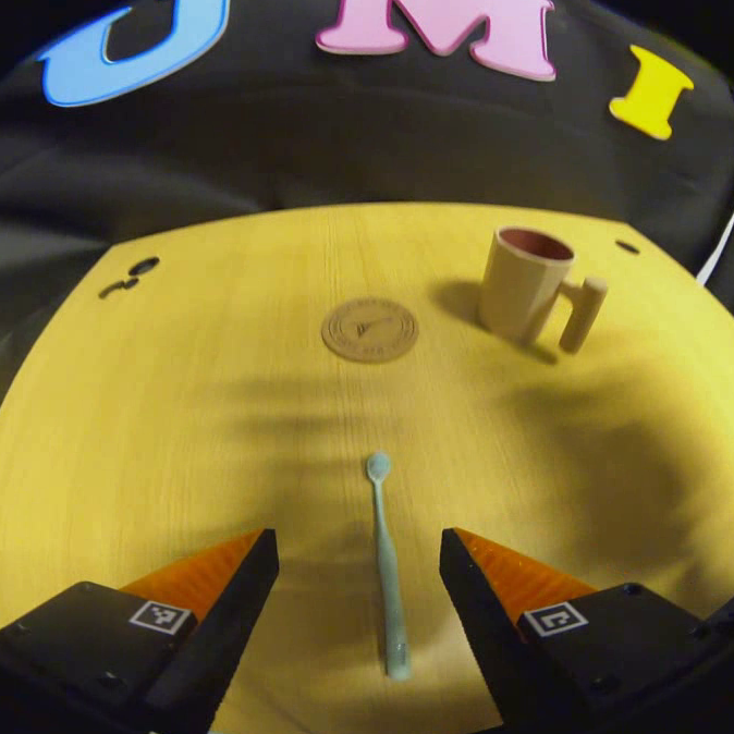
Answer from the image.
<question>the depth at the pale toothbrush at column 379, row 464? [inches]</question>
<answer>It's 9.3 inches away.</answer>
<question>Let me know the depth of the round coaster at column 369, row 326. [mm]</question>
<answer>I'd estimate 340 millimetres.</answer>
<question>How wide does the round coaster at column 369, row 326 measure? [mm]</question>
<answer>Looks like 93 millimetres.</answer>
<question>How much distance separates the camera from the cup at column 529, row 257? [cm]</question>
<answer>Depth: 24.9 centimetres.</answer>
